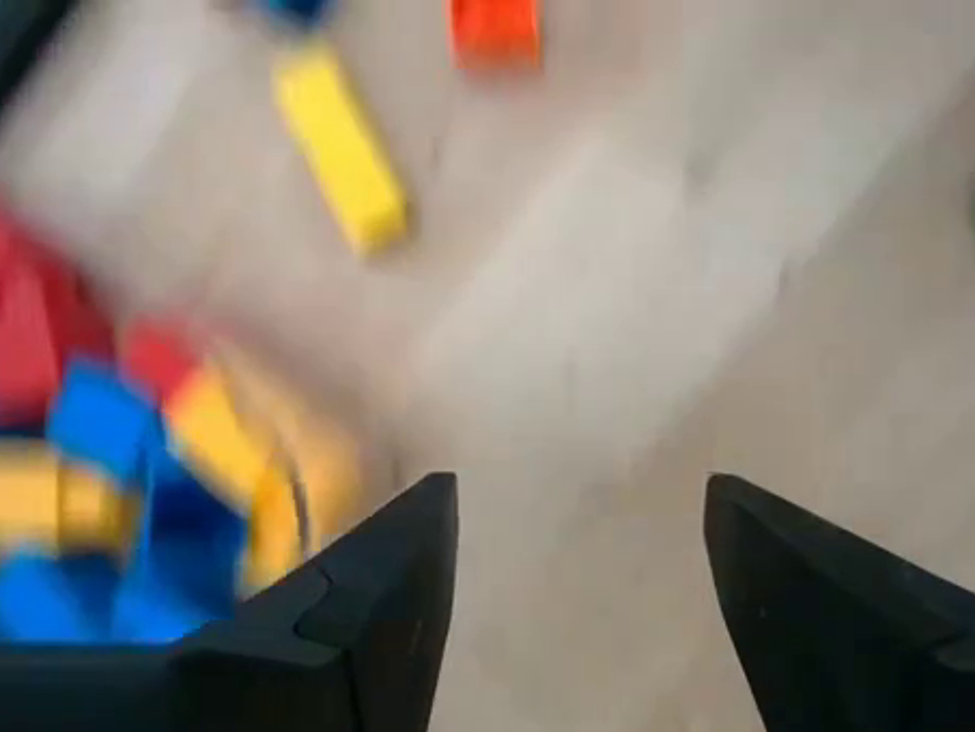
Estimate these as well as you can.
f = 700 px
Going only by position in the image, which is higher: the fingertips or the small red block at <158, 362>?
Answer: the small red block at <158, 362>
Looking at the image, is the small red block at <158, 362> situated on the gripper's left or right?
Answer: left
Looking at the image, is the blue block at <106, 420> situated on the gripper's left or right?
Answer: left
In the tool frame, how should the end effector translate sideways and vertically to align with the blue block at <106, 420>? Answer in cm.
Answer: left 15.6cm and down 3.8cm
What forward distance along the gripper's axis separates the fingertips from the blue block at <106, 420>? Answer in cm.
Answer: 13.1cm
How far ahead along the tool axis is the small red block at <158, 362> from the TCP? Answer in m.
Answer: 0.134m
